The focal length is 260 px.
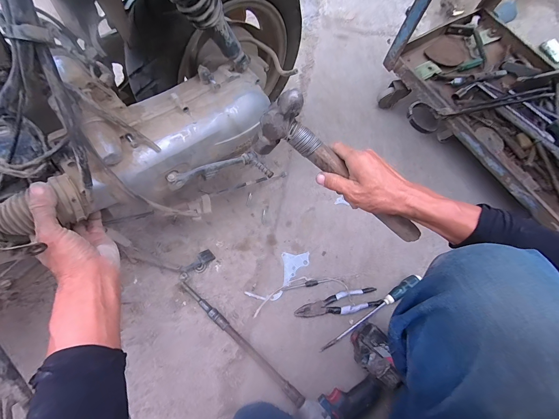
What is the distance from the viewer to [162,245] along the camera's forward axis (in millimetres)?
637

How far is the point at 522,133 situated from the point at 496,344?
2.295 ft

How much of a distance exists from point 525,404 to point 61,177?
21.15 inches

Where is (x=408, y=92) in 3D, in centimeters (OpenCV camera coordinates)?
(35.9, -32.5, 71.4)

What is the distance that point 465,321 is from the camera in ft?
0.74

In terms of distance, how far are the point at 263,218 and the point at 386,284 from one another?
344 mm

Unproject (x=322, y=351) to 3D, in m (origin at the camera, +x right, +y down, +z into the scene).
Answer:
(0.096, 0.321, 0.578)

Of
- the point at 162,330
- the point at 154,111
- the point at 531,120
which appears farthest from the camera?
the point at 531,120

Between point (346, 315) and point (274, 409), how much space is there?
0.829ft

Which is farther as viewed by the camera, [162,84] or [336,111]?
[336,111]

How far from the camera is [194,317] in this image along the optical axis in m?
0.59

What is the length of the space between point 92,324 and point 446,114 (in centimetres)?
78.9

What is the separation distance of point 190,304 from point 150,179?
1.107ft

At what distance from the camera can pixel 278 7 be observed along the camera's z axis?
0.48m

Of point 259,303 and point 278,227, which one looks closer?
point 259,303

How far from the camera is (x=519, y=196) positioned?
0.61 metres

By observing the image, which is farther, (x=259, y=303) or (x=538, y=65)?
(x=538, y=65)

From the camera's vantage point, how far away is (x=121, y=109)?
1.250ft

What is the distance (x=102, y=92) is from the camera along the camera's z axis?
14.29 inches

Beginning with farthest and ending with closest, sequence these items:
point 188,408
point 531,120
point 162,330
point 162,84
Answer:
point 531,120
point 162,330
point 188,408
point 162,84

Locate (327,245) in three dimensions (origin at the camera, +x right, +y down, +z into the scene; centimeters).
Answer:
(12.3, 9.2, 65.1)

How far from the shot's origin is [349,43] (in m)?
0.87

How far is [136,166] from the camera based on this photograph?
14.52 inches
